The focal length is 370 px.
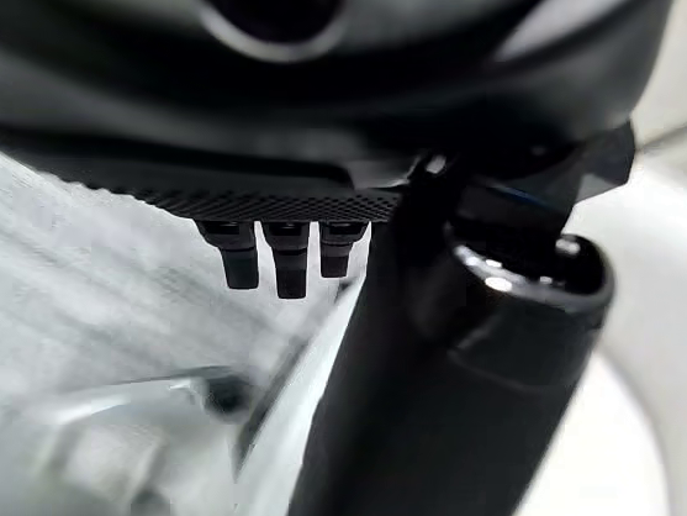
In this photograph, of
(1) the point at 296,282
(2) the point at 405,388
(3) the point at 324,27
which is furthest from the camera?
(1) the point at 296,282

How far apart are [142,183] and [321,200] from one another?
32 millimetres

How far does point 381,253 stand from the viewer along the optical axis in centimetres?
7.5

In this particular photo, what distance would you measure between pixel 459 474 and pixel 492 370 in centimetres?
2.3

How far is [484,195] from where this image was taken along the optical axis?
0.061m

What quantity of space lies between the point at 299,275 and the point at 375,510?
0.356 feet

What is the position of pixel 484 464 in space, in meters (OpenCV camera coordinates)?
(0.026, 0.038, 0.068)

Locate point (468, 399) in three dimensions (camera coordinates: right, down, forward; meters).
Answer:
(0.022, 0.025, 0.065)

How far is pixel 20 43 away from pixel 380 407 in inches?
3.08

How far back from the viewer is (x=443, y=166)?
0.214 feet

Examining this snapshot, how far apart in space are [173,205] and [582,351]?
0.081 metres

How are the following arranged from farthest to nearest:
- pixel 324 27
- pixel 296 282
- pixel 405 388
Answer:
pixel 296 282 → pixel 405 388 → pixel 324 27

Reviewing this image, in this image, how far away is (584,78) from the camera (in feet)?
0.175

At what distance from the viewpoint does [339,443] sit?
84mm

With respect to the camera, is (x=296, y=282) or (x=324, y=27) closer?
(x=324, y=27)

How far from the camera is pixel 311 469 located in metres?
0.092

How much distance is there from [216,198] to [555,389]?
71 mm

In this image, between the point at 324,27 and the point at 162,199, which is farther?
the point at 162,199

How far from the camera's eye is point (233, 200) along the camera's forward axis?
7.7 centimetres

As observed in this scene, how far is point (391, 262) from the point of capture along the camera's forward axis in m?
0.072

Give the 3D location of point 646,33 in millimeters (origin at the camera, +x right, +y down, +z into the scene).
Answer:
(42, -31, 52)

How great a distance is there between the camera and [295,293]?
0.615 ft

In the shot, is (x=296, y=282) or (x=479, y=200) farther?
(x=296, y=282)
